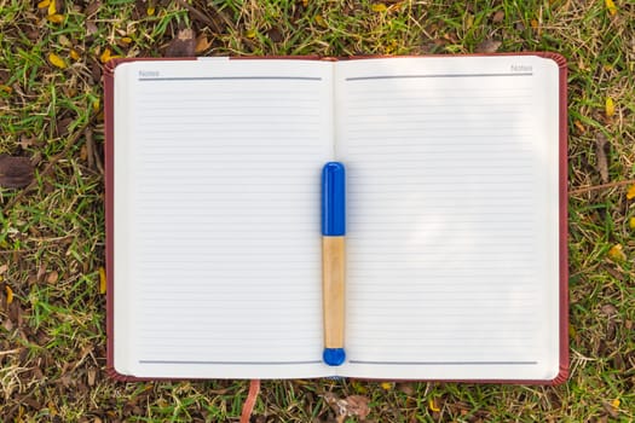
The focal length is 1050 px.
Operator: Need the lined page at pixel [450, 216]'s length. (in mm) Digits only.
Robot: 206
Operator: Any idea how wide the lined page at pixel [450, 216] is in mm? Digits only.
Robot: 135
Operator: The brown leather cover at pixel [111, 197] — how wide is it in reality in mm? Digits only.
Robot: 307
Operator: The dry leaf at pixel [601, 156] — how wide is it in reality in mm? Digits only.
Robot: 7
